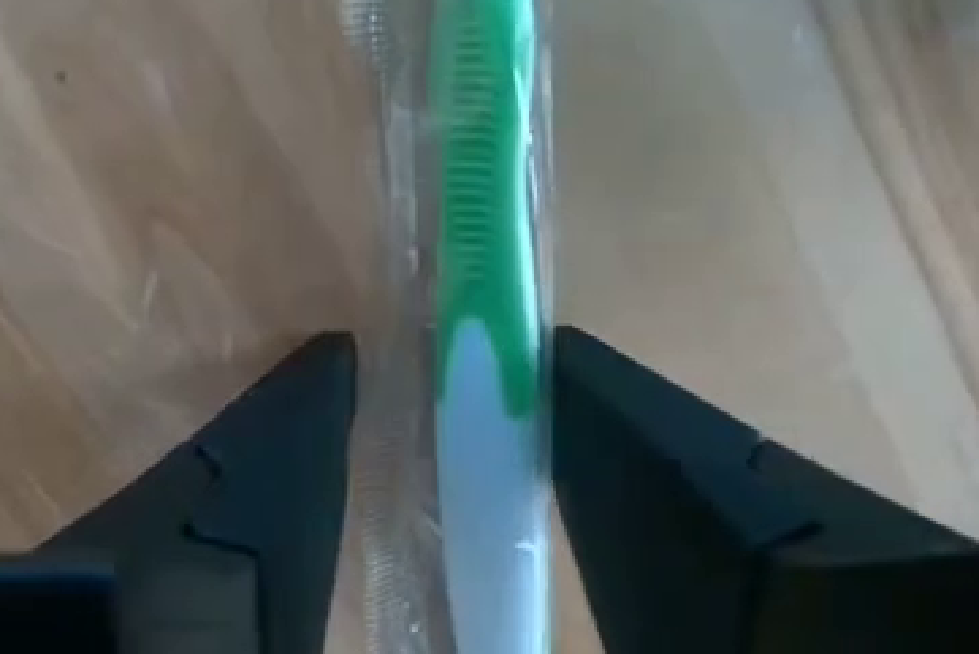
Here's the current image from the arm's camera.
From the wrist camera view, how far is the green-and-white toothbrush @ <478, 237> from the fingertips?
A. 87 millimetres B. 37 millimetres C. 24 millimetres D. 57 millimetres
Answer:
C
